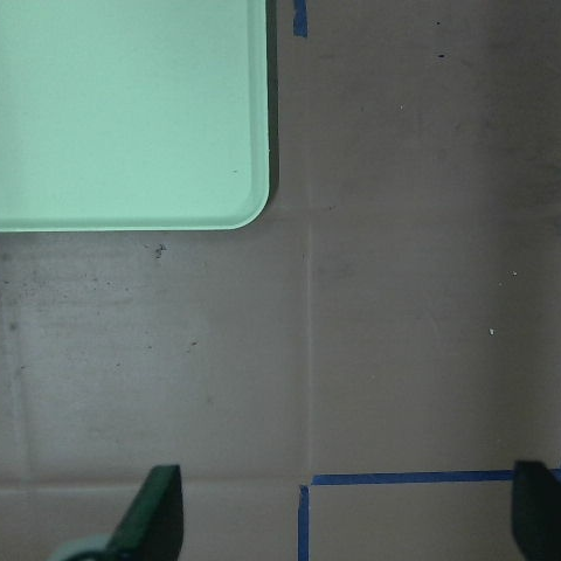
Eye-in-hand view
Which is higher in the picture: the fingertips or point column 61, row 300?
Point column 61, row 300.

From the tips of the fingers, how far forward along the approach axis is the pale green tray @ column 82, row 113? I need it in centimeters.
About 26.7 centimeters.

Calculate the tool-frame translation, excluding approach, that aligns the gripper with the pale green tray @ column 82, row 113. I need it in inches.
7.2 inches left and 6.2 inches up.

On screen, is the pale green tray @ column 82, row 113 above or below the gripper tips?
Above.

